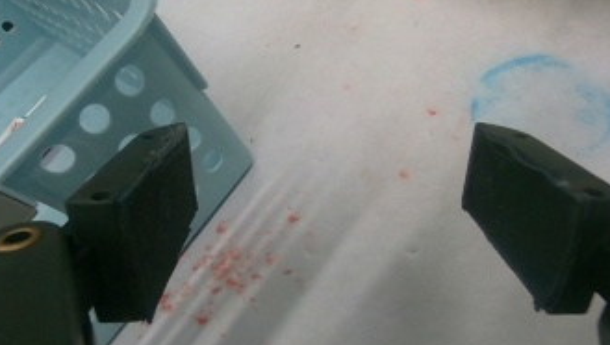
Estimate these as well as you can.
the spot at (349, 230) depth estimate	0.146 m.
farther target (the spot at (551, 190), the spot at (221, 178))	The spot at (221, 178).
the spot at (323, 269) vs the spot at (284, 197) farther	The spot at (284, 197).
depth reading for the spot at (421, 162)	0.149 m.
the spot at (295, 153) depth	0.173 m.
